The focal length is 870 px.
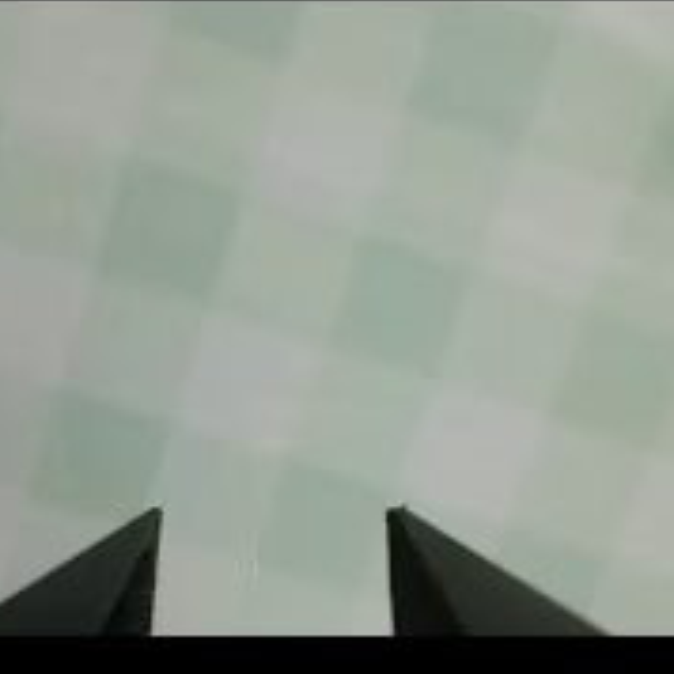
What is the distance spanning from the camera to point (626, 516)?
31.3 cm

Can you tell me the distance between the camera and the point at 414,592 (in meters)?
0.172

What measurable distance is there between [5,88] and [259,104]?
0.081 m

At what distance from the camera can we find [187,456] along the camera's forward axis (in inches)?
11.59

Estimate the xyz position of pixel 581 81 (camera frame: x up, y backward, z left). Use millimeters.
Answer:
(83, -292, -79)

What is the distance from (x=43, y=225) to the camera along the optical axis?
0.917ft

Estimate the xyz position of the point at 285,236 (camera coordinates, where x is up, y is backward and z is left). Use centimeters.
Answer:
(3.3, -28.9, 1.7)

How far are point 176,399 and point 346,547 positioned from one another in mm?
79

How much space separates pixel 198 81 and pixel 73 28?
4.2 cm

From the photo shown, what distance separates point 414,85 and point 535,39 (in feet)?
0.134

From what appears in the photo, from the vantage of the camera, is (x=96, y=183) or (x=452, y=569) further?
(x=96, y=183)

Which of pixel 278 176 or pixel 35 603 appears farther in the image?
pixel 278 176

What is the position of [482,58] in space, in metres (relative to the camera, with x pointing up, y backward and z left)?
(0.089, -0.287, -0.046)

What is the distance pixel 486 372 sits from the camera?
30.1cm

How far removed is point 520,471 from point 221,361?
111 millimetres

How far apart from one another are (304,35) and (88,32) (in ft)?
0.224

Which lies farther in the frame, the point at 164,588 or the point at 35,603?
the point at 164,588

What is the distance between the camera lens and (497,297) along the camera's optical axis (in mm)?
298

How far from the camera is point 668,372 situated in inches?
12.10

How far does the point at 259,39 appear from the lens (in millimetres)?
279

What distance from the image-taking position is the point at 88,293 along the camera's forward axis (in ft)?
0.932
